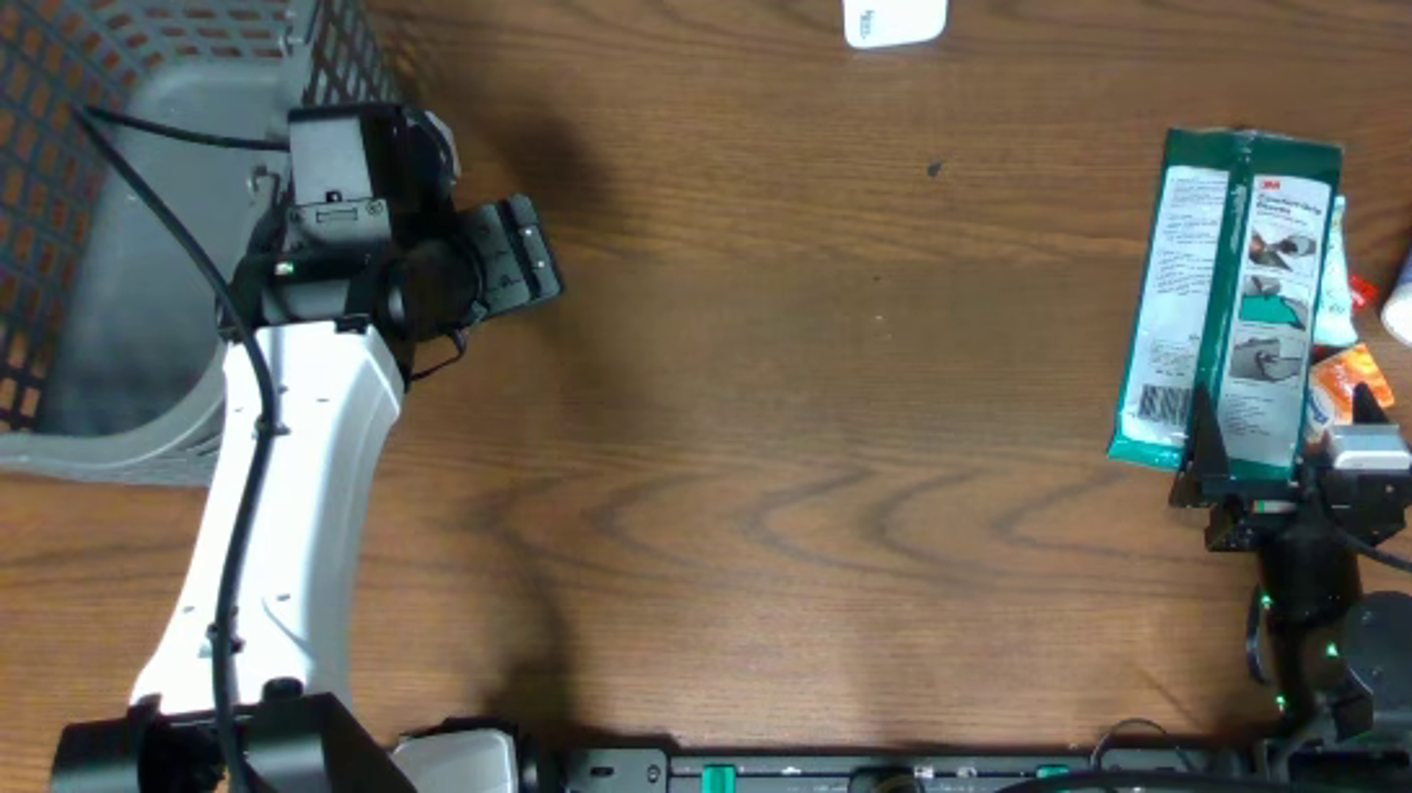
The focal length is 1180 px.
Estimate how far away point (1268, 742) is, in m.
0.668
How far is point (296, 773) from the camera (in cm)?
39.5
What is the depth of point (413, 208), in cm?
63.0
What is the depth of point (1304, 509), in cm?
69.3
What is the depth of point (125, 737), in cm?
40.0
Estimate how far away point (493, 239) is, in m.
0.715
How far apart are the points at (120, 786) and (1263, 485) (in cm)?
58.3
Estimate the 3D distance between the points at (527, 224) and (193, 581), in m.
0.340
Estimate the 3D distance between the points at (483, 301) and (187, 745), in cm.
34.2
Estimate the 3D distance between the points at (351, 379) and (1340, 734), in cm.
52.6
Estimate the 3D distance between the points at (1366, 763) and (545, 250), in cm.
55.9
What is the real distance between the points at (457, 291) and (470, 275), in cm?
2.3
